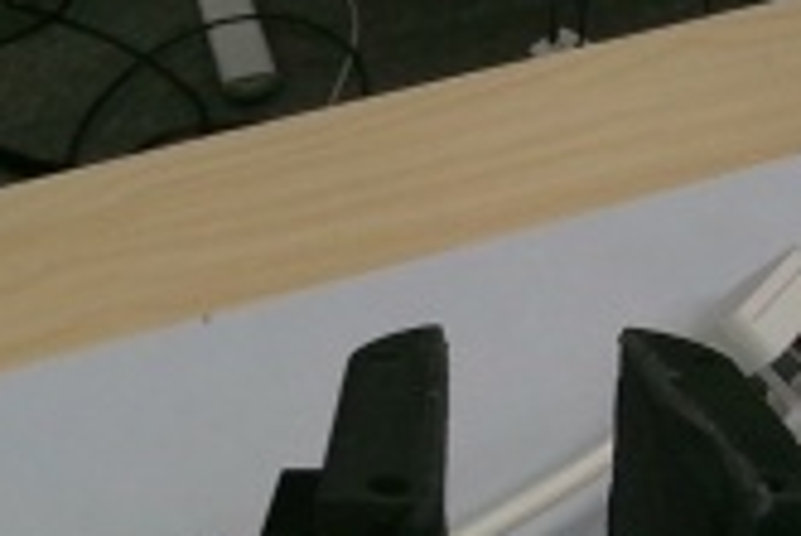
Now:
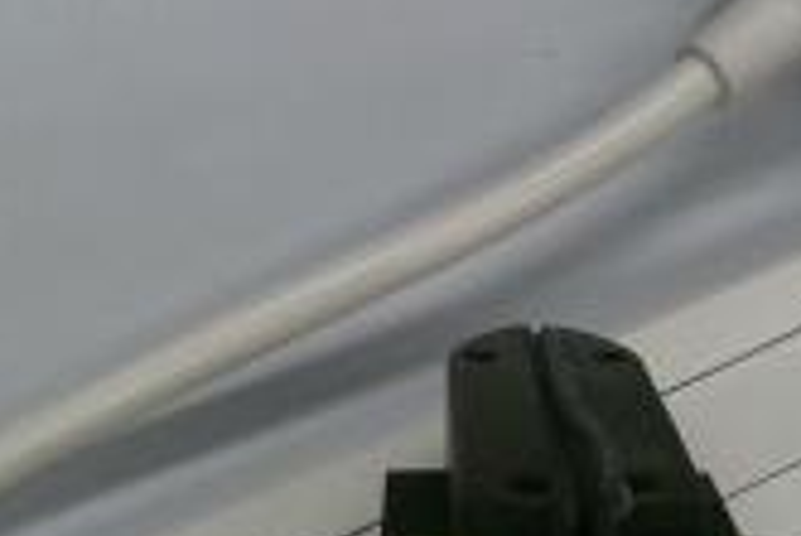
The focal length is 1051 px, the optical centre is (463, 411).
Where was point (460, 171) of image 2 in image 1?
[550, 461]
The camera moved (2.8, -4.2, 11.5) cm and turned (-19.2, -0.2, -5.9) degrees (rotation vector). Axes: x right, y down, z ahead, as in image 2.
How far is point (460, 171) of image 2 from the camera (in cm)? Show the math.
Match in image 1: (550, 461)
Lens distortion: small
With the camera's turn undone = (550, 461) rotated by (19.2, 0.2, 5.9) degrees = (570, 110)
Disparity in x = 570 - 460 = 110 px
Pixels from centre = 570 - 463 = 107 px
Depth = (focal length × move right - pixels from centre × move ahead) / disparity = (1051 × 2.8 - 107 × 11.5) / 110 = (2942.8 - 1230.5) / 110 = 1712.3 / 110 = 15.6 cm
